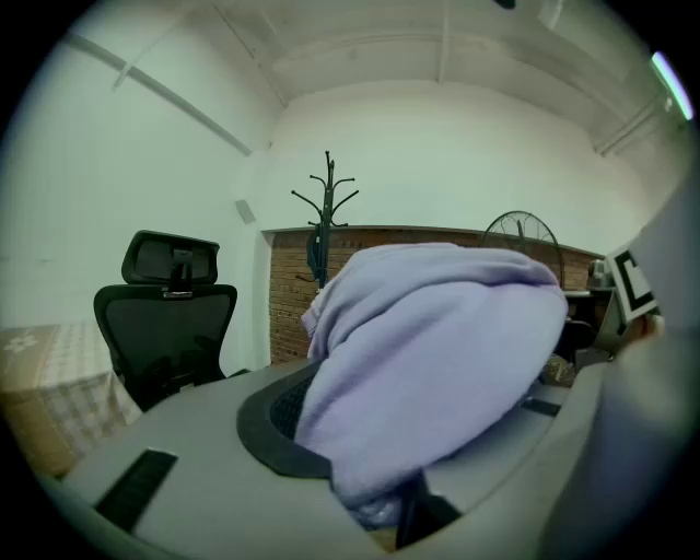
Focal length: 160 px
(1) Estimate how far from the lens the surface at (223, 194) is. I need it in cm. No need to be exact. Just the number.
Solution: 102
(2) Can you tell how far the surface at (415, 142) is from the camera (cm)? No need to be exact. Just the number.
Solution: 100
(3) Report the depth value at the surface at (287, 217). I need it in cm. No need to be exact. Just the number.
Solution: 124
(4) How much more remote from the camera is the surface at (256, 247) than the surface at (373, 211) (cm)? No need to be exact. Just the number.
Solution: 22
(5) what is distance of the surface at (282, 151) to the camera
I need it in cm. No need to be exact. Just the number.
Solution: 127
(6) How long would a straight line from the surface at (315, 126) to the surface at (282, 151) be (cm)? No need to be exact. Just the number.
Solution: 39
(7) Depth of the surface at (315, 126) from the viewer (cm)? No need to be exact. Just the number.
Solution: 119
